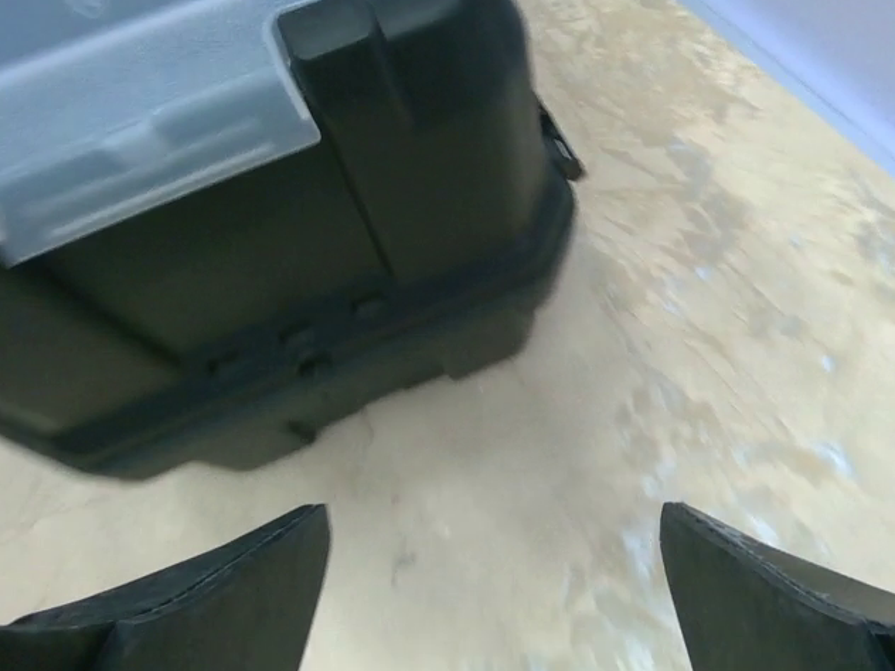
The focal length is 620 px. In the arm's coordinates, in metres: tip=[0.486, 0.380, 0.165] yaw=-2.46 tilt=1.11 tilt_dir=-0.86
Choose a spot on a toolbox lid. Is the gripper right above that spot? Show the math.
Toolbox lid: pixel (89, 102)
Going straight down, the gripper lands at: (517, 541)
Error right in the picture ≈ -0.079 m
Error up in the picture ≈ 0.073 m
Picture right, in the arm's axes = (cos(yaw), sin(yaw)) = (cos(-2.46), sin(-2.46)) = (-0.777, -0.630)
Picture up, in the arm's axes = (-sin(yaw), cos(yaw)) = (0.630, -0.777)
Move = error right × picture right + error up × picture up = -0.079 × (-0.777, -0.630) + 0.073 × (0.630, -0.777) = (0.107, -0.007) m
New position = tip + move = (0.486, 0.380) + (0.107, -0.007) = (0.593, 0.373) m
Length of the move = √(0.107² + (-0.007)²) = 0.107 m
Lined up (within 0.02 m)? 0.107 ≥ 0.02, so no
